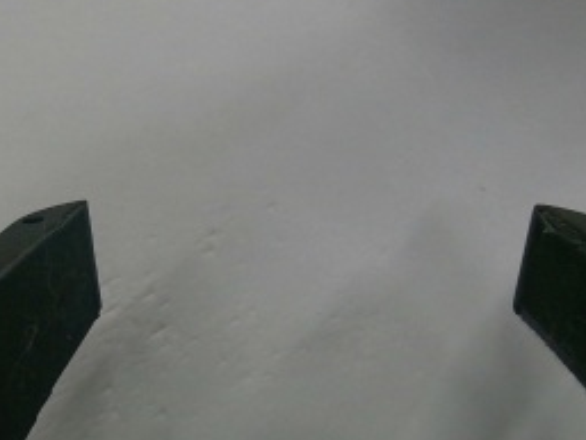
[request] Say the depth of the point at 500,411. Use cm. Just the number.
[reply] 10.7
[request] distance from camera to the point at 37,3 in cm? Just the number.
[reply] 15.9
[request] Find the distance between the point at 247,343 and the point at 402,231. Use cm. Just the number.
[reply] 4.8
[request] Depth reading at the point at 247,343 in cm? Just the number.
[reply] 11.1
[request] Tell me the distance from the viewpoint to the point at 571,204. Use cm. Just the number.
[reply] 13.3
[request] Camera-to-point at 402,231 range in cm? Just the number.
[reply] 12.6
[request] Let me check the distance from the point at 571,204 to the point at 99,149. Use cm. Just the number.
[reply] 12.7
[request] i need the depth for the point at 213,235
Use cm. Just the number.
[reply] 12.3
